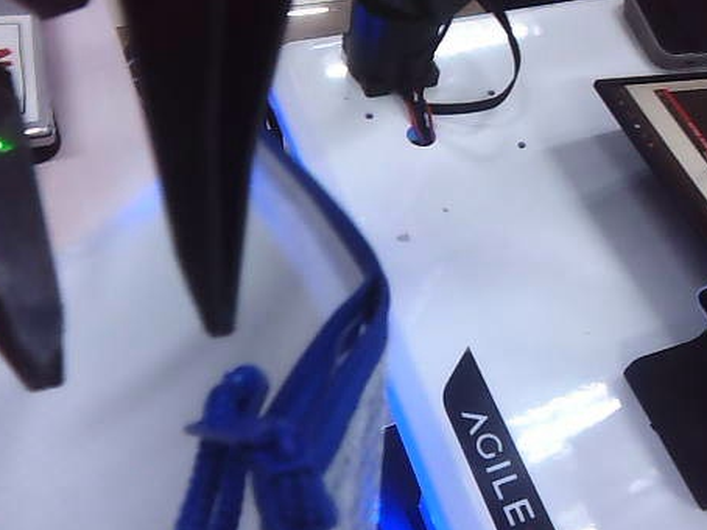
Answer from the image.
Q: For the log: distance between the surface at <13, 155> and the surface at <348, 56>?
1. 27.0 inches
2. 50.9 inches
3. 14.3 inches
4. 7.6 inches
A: 3. 14.3 inches
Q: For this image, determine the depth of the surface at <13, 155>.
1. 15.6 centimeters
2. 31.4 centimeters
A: 1. 15.6 centimeters
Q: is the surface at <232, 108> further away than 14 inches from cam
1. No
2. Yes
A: 1. No
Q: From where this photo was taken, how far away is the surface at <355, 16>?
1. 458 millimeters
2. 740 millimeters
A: 1. 458 millimeters
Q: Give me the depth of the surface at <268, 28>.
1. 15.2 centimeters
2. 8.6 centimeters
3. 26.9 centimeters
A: 1. 15.2 centimeters
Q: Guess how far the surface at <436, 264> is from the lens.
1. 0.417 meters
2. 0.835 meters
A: 1. 0.417 meters
